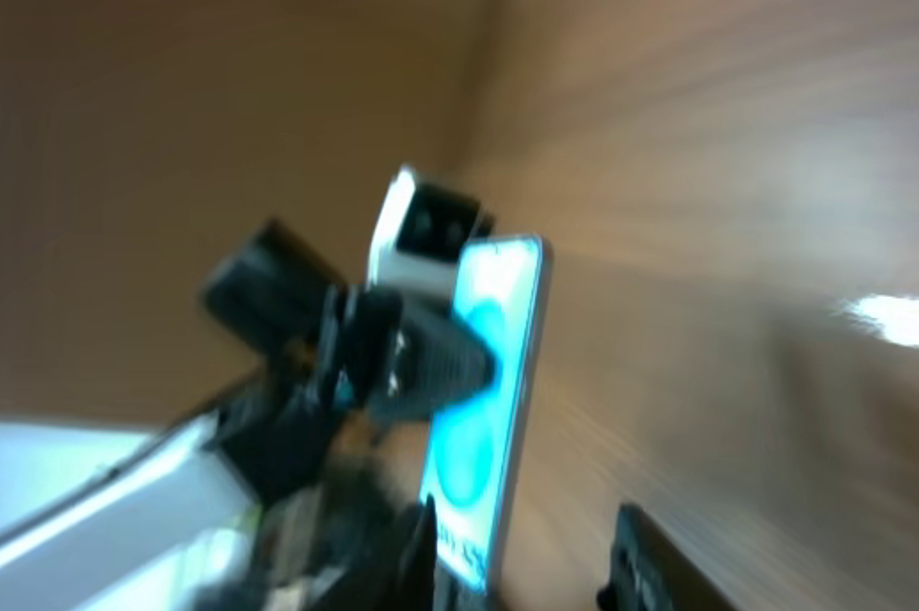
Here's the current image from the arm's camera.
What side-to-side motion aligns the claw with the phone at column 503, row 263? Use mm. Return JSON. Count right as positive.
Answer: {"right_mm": -10}
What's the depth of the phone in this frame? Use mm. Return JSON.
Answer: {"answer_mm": 250}
